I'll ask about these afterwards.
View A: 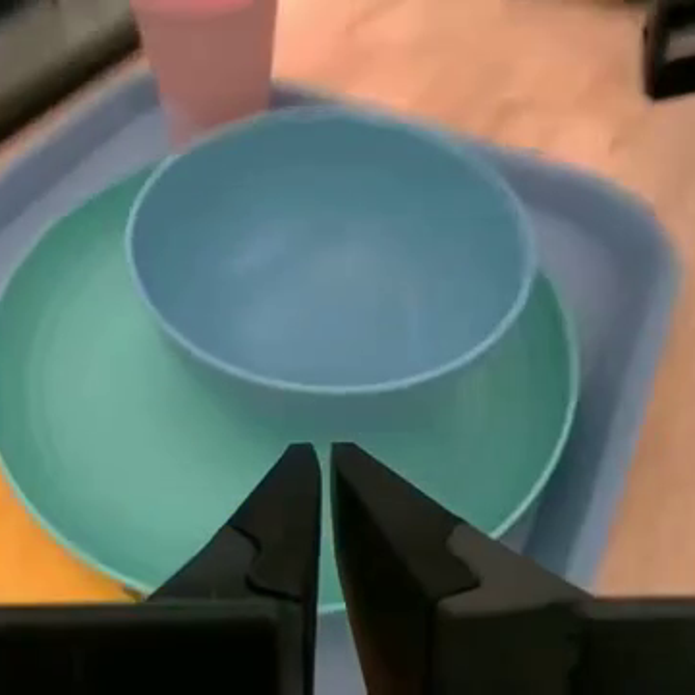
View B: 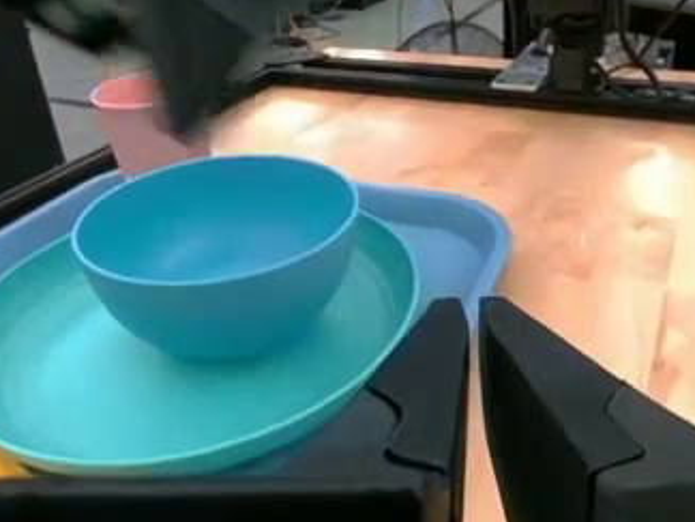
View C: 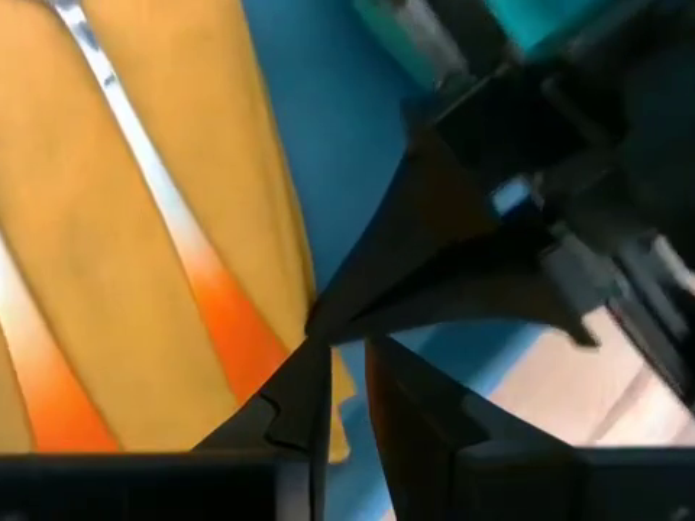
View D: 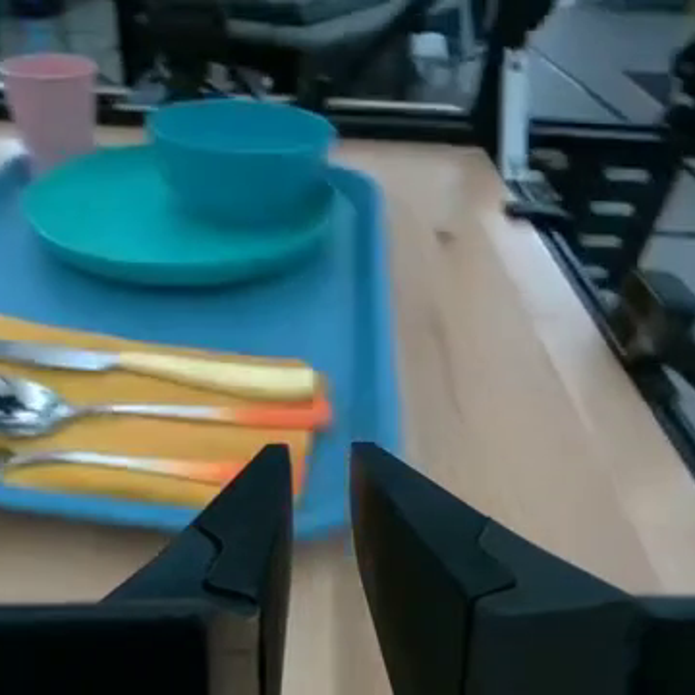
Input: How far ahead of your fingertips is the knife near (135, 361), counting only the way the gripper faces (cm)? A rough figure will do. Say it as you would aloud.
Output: twenty-three centimetres
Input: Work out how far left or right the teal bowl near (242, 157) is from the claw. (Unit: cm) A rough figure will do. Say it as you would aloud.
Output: left by two centimetres
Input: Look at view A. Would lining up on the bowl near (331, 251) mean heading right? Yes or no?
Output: yes
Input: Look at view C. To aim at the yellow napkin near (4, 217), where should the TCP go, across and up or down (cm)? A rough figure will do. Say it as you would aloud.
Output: left by nine centimetres / up by two centimetres
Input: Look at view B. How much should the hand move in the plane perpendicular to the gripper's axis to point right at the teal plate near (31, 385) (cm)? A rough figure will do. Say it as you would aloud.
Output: left by twenty centimetres / down by sixteen centimetres
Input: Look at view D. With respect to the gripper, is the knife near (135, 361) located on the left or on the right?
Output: left
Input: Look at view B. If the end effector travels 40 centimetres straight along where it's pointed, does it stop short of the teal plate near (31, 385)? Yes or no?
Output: no
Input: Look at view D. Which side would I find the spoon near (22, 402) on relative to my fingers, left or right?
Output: left
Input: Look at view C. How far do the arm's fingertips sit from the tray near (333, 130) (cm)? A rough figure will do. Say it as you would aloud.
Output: nine centimetres
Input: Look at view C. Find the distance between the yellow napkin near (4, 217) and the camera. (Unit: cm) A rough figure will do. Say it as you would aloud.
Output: twelve centimetres
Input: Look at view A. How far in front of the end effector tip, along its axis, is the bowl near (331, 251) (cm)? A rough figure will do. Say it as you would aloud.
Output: twenty centimetres
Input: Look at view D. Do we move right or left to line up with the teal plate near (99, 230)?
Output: left
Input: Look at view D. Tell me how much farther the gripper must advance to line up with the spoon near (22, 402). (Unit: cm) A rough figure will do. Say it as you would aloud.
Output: nineteen centimetres
